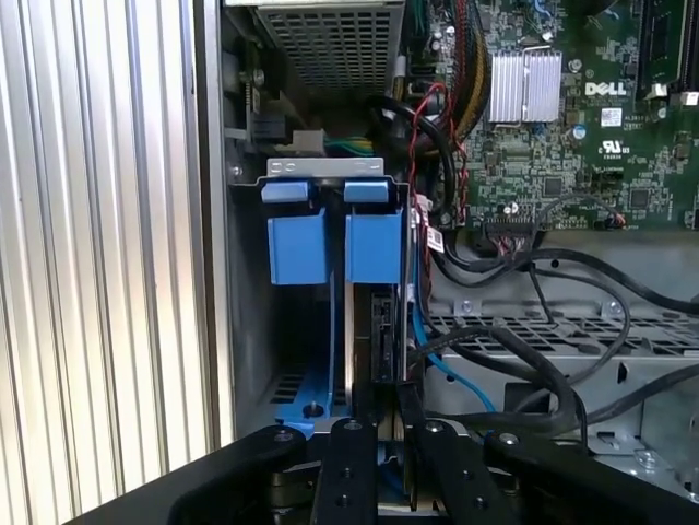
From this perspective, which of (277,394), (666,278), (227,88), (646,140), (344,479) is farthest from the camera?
(666,278)

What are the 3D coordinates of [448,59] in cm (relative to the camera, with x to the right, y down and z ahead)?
(6.5, -13.6, 28.1)

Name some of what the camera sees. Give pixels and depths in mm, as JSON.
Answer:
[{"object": "perforated metal cage", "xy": [568, 329], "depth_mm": 277}, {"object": "disk", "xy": [382, 329], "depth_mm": 175}]

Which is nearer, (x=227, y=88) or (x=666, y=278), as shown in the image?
(x=227, y=88)

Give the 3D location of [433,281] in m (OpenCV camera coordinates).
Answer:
(0.061, 0.010, 0.313)

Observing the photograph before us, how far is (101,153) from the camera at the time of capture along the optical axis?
32.2 cm

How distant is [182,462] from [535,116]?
36.7cm

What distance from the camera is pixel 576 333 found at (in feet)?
0.876

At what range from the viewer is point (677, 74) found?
0.255 meters

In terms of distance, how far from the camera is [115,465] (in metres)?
0.347

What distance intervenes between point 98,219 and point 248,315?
8.09 inches

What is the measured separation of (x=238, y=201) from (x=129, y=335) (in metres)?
0.229

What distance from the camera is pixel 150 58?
1.030 ft

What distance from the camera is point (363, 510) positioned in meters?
0.074

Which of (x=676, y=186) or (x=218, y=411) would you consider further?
(x=676, y=186)

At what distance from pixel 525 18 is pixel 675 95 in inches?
4.12

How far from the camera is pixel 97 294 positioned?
33.4 centimetres

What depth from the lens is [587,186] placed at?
29.2 cm
